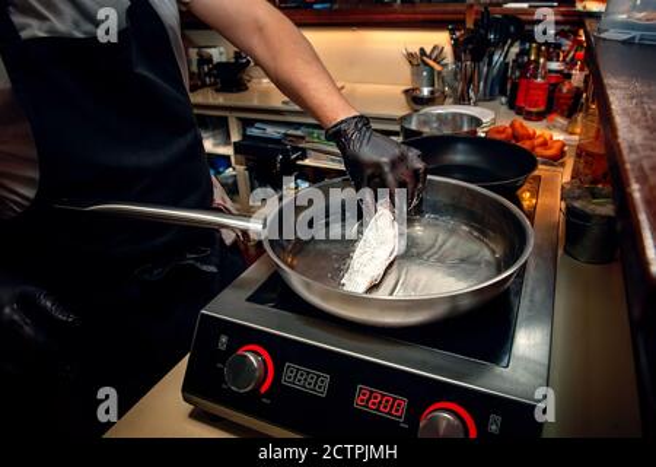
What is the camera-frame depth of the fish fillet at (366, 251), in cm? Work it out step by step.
Opposite edges: (389, 202), (343, 289)
Actual size parallel to the image plane ≈ 15.6 cm
Apparent size = √((389 − 343)² + (289 − 202)²) = 98 px
Focal length ≈ 450 px
Depth = focal length × actual size ÷ apparent size = 450 × 15.6 ÷ 98 = 71.6 cm
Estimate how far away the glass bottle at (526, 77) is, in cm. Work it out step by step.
Opposite edges: (536, 43), (516, 112)
Actual size parallel to the image plane ≈ 30.2 cm
Apparent size = √((536 − 516)² + (112 − 43)²) = 72 px
Depth = focal length × actual size ÷ apparent size = 450 × 30.2 ÷ 72 = 188.8 cm
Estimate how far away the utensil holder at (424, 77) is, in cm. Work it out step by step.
Opposite edges: (410, 75), (435, 75)
Actual size parallel to the image plane ≈ 11.7 cm
Apparent size = 435 − 410 = 25 px
Depth = focal length × actual size ÷ apparent size = 450 × 11.7 ÷ 25 = 210.6 cm
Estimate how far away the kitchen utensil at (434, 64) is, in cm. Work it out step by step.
Opposite edges: (421, 57), (442, 70)
Actual size parallel to the image plane ≈ 11.7 cm
Apparent size = √((442 − 421)² + (70 − 57)²) = 25 px
Depth = focal length × actual size ÷ apparent size = 450 × 11.7 ÷ 25 = 210.6 cm
